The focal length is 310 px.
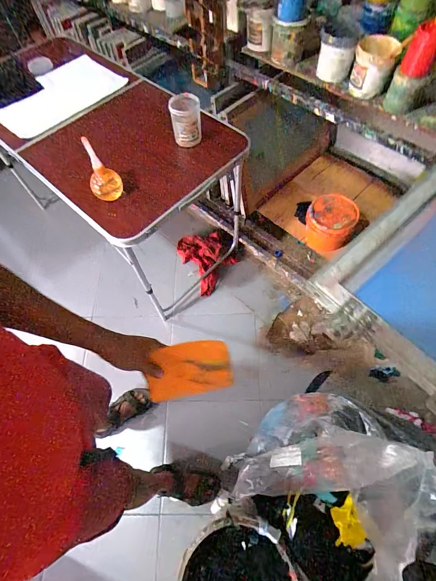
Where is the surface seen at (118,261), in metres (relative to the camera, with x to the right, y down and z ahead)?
(-0.554, -0.164, 1.706)

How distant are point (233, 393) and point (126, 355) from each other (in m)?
0.925

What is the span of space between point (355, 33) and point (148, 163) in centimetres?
85.3

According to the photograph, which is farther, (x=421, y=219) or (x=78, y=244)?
(x=78, y=244)

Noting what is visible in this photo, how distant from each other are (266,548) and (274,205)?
133.9 cm

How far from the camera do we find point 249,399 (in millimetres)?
1310

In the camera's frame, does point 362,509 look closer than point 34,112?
Yes

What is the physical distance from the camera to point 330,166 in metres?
1.571

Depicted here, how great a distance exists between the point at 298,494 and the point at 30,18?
2.498 m

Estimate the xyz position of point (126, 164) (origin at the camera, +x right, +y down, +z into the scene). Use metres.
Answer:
(-0.368, -0.510, 1.235)

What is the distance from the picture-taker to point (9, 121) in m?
1.595

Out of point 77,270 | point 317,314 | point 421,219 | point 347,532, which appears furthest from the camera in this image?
point 77,270

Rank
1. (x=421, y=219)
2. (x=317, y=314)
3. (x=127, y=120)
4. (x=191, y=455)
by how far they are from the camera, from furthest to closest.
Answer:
(x=317, y=314), (x=191, y=455), (x=127, y=120), (x=421, y=219)

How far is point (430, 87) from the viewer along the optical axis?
86.6 centimetres

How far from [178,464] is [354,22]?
1.714 meters

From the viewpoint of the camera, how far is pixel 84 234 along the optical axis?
175.9 cm

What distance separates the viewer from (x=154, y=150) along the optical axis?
1121 mm

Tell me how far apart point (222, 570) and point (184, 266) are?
1213 millimetres

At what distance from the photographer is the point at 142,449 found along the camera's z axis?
1234 millimetres

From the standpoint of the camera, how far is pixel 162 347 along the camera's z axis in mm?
509

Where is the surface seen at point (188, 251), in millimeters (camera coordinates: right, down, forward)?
(-158, -207, 1619)

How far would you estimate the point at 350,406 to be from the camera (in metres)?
1.051

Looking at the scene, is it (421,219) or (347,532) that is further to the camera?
(347,532)
